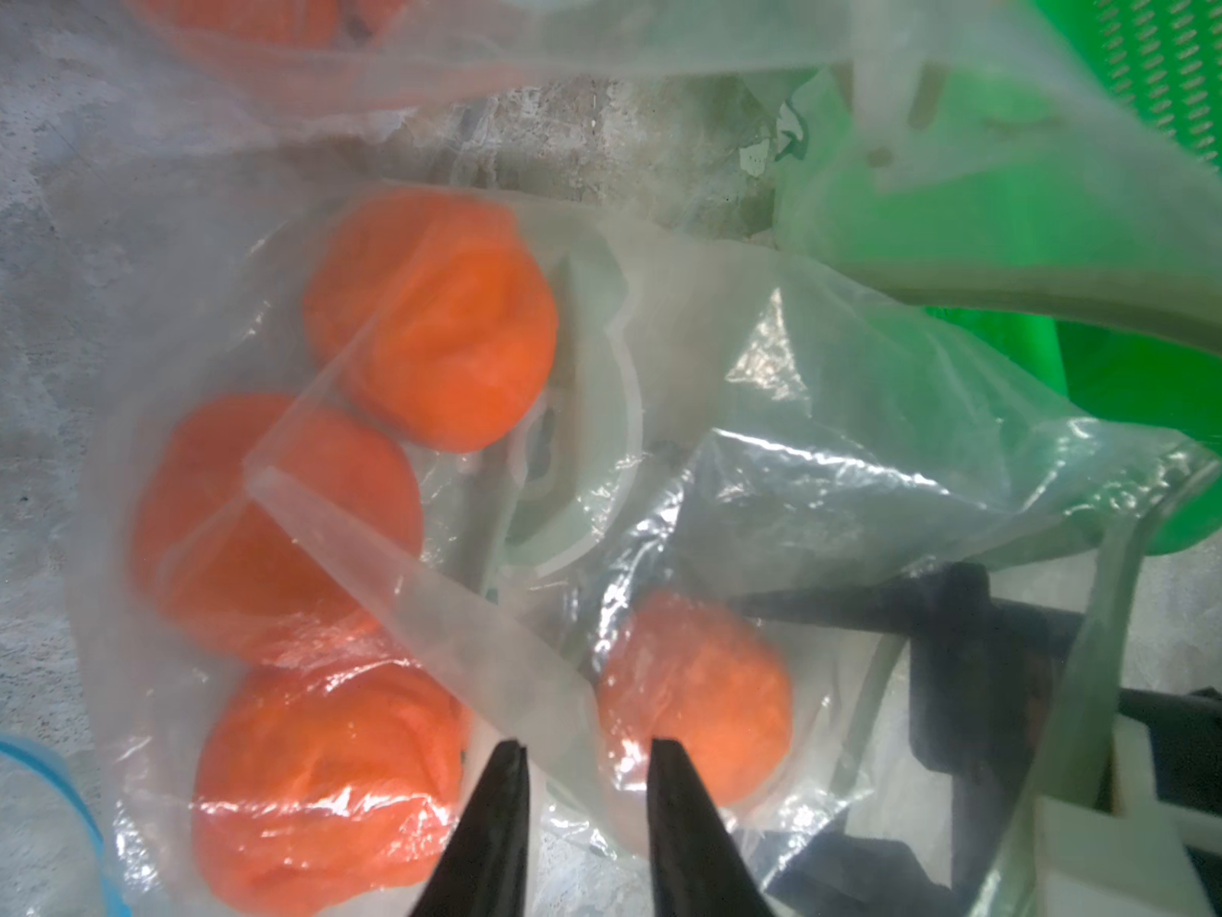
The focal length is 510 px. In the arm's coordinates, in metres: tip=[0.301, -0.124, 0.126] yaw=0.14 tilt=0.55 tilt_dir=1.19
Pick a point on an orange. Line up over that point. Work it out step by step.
Orange: pixel (328, 781)
Where the gripper would land: (503, 602)
Gap right in the image ~ -0.056 m
Gap up in the image ~ -0.031 m
Image right, in the arm's axes = (cos(yaw), sin(yaw)) = (cos(0.14), sin(0.14)) = (0.990, 0.140)
Image up, in the arm's axes = (-sin(yaw), cos(yaw)) = (-0.140, 0.990)
Move = gap right * image right + gap up * image up = -0.056 * (0.990, 0.140) + (-0.031) * (-0.140, 0.990) = (-0.051, -0.039) m
Target = tip + move = (0.301, -0.124) + (-0.051, -0.039) = (0.250, -0.163) m
Distance to move = sqrt((-0.051)**2 + (-0.039)**2) = 0.064 m
Already lined up (within 0.02 m)? 0.064 >= 0.02, so no
